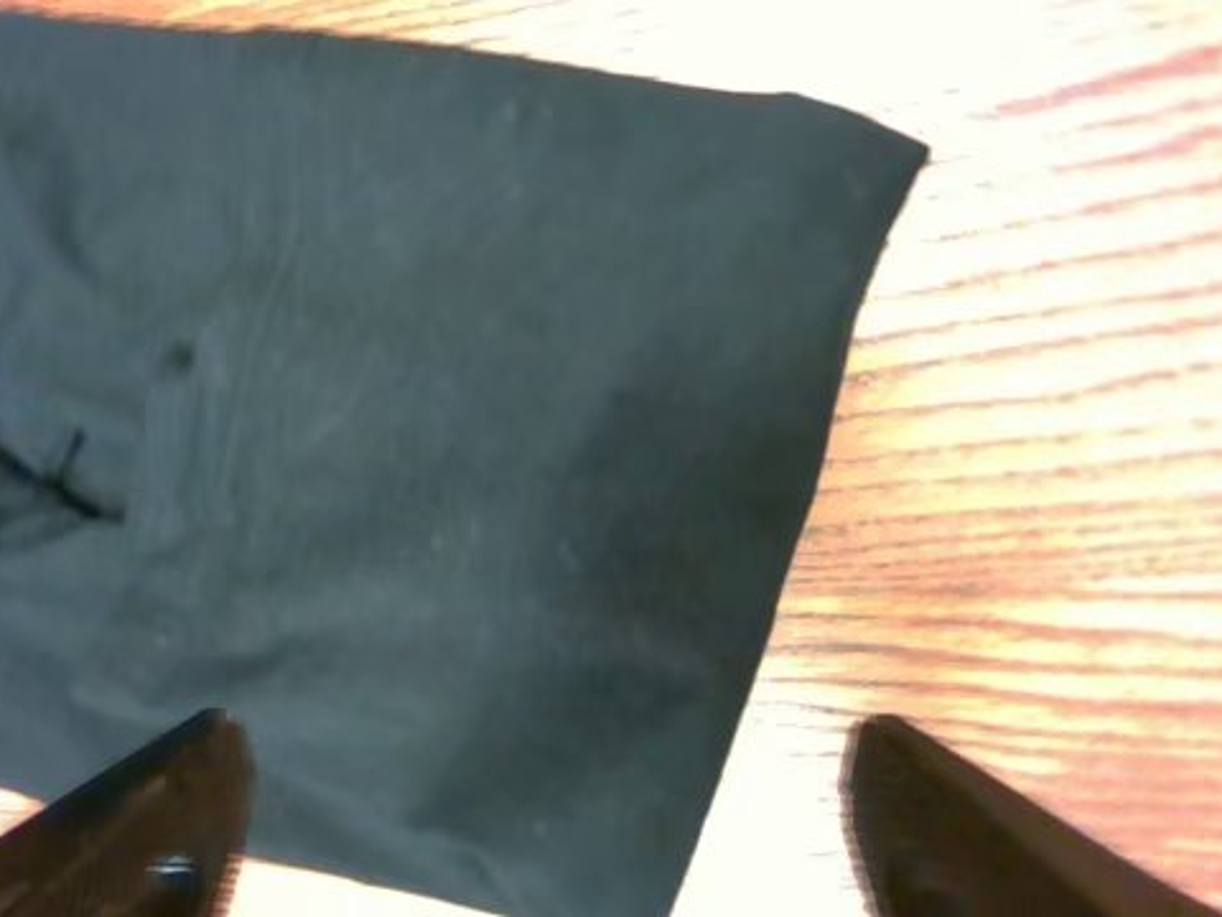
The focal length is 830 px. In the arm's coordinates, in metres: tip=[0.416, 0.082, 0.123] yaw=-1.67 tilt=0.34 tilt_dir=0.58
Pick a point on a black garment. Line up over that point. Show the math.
Black garment: at (294, 345)
Where the gripper would land: (654, 510)
Error right in the picture ~ -0.105 m
Error up in the picture ~ 0.042 m
Picture right, in the arm's axes = (cos(yaw), sin(yaw)) = (cos(-1.67), sin(-1.67)) = (-0.099, -0.995)
Picture up, in the arm's axes = (-sin(yaw), cos(yaw)) = (0.995, -0.099)
Move = error right * picture right + error up * picture up = -0.105 * (-0.099, -0.995) + 0.042 * (0.995, -0.099) = (0.052, 0.100) m
New position = tip + move = (0.416, 0.082) + (0.052, 0.100) = (0.468, 0.182) m
Distance to move = sqrt(0.052**2 + 0.100**2) = 0.113 m
Already lined up (within 0.02 m)? 0.113 >= 0.02, so no
